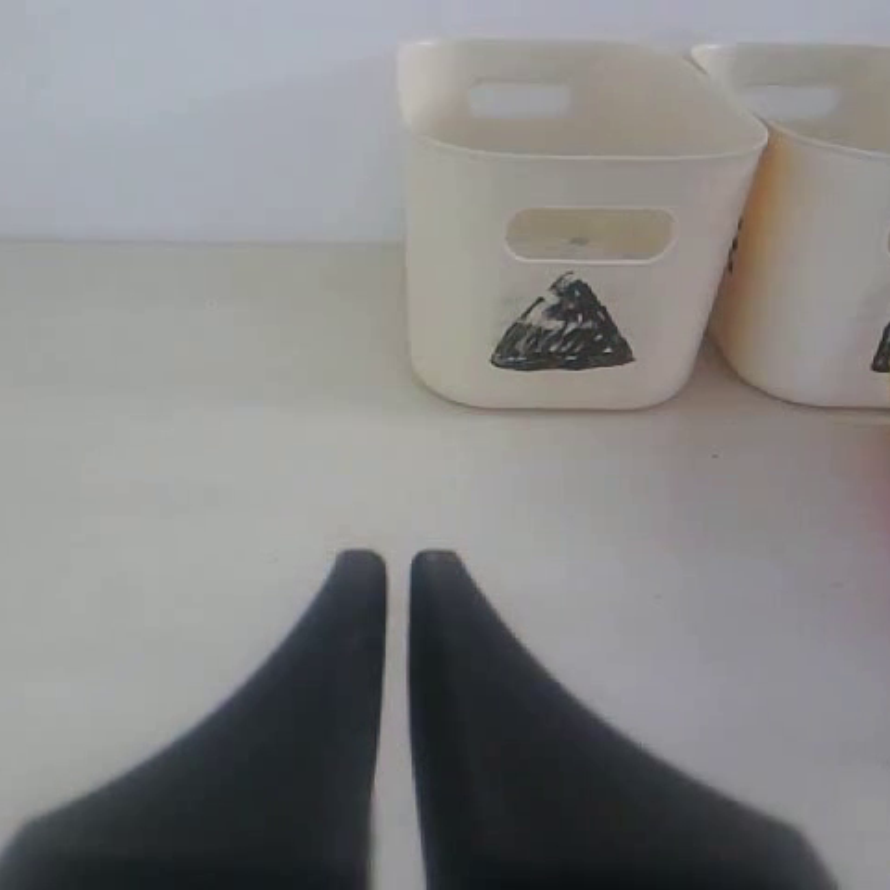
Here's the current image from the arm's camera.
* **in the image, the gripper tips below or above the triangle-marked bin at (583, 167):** below
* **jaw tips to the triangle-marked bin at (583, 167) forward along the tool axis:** 30 centimetres
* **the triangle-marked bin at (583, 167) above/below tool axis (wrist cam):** up: 3 centimetres
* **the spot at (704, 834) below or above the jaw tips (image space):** below
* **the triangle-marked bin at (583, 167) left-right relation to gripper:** right
